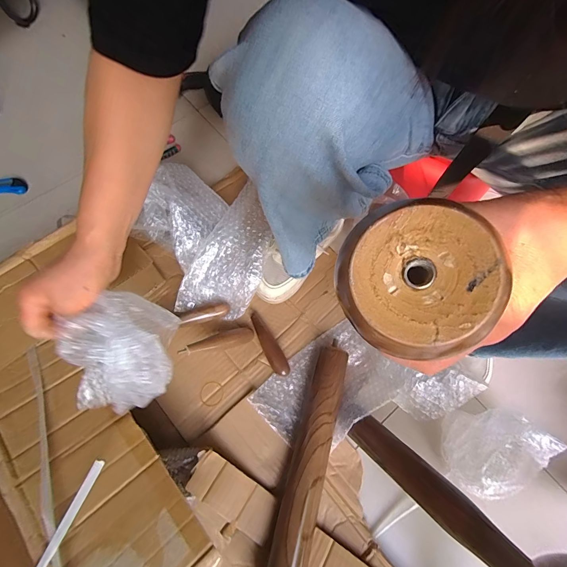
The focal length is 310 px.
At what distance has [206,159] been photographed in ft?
2.236

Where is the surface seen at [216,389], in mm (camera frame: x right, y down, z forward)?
(-114, 181, 530)

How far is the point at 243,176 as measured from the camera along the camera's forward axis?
70.0 cm

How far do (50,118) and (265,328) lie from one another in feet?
3.475

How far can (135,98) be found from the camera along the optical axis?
1.018ft

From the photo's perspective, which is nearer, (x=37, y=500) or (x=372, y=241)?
(x=372, y=241)

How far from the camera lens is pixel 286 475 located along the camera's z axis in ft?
1.580

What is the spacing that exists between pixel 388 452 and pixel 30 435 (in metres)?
0.477

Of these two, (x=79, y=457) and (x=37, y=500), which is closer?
(x=37, y=500)

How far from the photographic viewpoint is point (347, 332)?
1.862 ft

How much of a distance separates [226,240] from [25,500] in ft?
1.393

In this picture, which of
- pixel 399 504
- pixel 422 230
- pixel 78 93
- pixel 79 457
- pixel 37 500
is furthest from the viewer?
pixel 78 93

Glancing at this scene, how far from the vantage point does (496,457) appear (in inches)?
17.98

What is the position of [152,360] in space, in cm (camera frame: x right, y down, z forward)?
(-13.9, 8.2, 33.1)

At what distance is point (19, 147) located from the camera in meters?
1.192

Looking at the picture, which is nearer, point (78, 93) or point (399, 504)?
point (399, 504)

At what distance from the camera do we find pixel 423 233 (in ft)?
0.416

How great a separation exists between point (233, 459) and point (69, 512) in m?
0.217

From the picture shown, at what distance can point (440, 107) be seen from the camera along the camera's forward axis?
12.79 inches

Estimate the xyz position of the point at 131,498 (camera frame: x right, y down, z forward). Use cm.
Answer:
(-18.6, 26.3, 38.3)

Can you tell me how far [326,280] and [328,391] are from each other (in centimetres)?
21.4

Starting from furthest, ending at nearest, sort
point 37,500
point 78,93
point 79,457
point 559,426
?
point 78,93, point 559,426, point 79,457, point 37,500

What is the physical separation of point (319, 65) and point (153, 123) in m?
0.230
